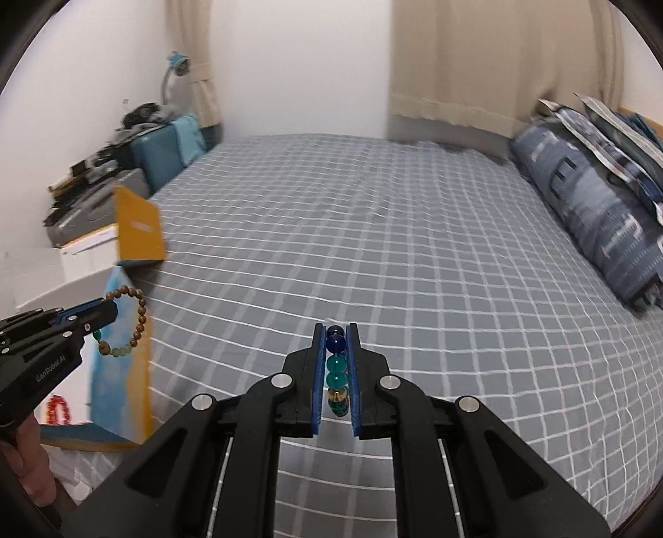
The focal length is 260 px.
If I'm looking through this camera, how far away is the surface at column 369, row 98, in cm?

90.0cm

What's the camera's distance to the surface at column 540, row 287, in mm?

398mm

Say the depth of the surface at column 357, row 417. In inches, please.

2.5in

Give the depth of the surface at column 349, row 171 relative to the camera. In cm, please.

82.4cm

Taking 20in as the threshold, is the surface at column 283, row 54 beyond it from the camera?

Yes

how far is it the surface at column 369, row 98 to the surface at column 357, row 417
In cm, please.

114.5cm

